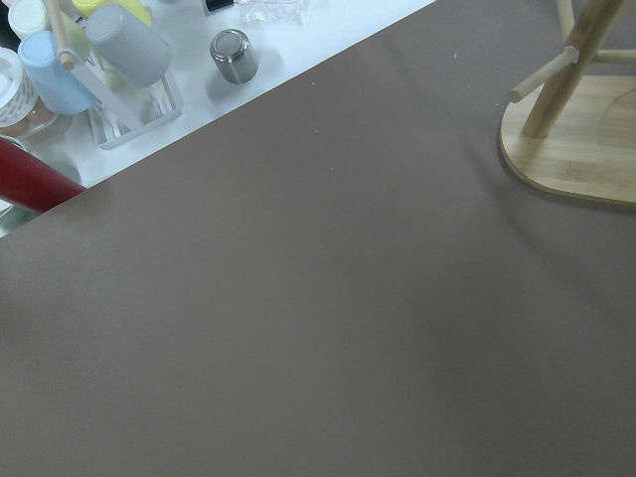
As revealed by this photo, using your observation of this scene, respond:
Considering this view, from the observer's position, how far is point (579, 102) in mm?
467

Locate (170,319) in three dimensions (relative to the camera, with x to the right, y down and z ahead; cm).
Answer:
(-15.5, 8.2, 48.4)

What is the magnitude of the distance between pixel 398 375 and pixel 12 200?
0.486 meters

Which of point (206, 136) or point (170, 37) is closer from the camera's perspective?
point (206, 136)

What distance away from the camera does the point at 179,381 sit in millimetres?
464

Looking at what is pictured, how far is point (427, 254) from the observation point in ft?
1.505

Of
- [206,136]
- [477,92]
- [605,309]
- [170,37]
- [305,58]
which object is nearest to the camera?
[605,309]

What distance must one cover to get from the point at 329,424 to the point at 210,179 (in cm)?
29.1

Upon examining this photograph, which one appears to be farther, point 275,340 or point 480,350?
point 275,340

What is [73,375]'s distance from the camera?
484mm

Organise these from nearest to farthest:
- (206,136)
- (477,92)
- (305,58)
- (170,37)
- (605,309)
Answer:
(605,309) < (477,92) < (206,136) < (305,58) < (170,37)

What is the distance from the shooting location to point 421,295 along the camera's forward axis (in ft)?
1.472

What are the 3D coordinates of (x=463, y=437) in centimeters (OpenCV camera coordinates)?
(12.8, 17.4, 40.8)

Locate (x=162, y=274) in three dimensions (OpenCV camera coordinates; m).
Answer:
(-0.169, 0.036, 0.500)

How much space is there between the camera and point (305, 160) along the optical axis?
0.510 metres

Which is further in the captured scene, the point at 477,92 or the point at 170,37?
the point at 170,37

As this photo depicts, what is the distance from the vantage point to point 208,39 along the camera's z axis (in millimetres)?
702

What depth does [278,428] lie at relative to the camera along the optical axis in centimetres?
43.5

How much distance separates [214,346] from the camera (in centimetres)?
46.8

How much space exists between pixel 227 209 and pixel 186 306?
0.113 meters

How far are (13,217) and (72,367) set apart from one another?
10.21 inches

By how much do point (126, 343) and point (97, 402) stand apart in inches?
2.53

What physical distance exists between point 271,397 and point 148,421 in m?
0.127
